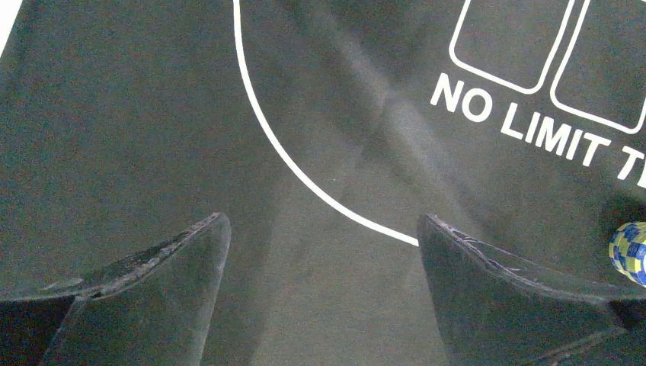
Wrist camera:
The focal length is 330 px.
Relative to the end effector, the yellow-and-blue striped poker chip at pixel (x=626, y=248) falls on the right.
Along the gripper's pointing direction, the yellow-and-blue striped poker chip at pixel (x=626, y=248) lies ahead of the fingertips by 2.6 cm.
